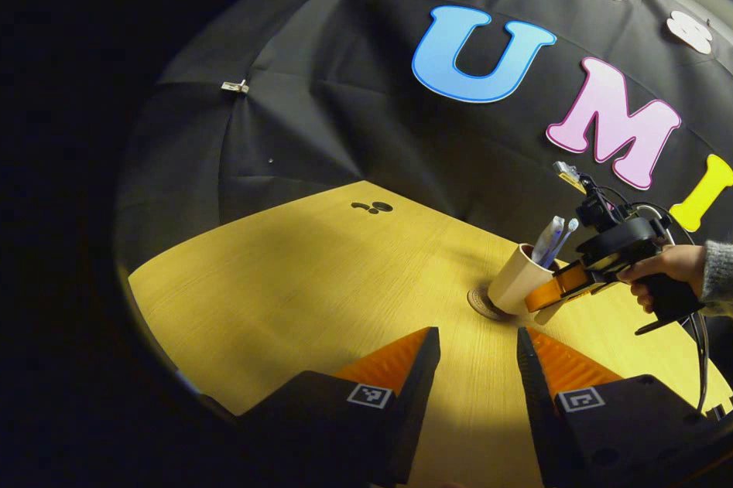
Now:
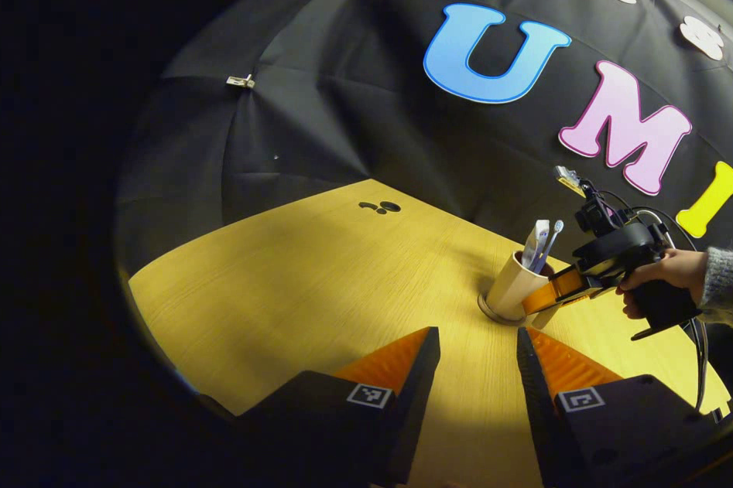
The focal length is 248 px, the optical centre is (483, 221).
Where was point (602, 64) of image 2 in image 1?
[588, 61]
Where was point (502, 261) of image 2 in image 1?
[498, 259]
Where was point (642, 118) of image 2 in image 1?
[630, 113]
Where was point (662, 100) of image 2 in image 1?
[649, 95]
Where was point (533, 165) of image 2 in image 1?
[522, 163]
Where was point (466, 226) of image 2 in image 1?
[457, 225]
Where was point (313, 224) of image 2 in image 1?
[306, 224]
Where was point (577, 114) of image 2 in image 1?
[564, 111]
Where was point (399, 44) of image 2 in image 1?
[388, 47]
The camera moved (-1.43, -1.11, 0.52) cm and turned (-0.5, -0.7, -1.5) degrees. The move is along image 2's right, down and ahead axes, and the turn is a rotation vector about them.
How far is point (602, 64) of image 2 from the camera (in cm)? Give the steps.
Same point in image 1: (588, 61)
Lens distortion: too large to triangulate
Estimated depth ≈ 45.6 cm
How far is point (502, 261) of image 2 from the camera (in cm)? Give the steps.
Same point in image 1: (498, 259)
Lens distortion: small
Without the rotation = (498, 259) rotated by (0.5, 0.7, 1.5) degrees = (500, 257)
Shift in y = 257 - 261 = -4 px, too small to triangulate
Estimated depth ≈ 57.7 cm
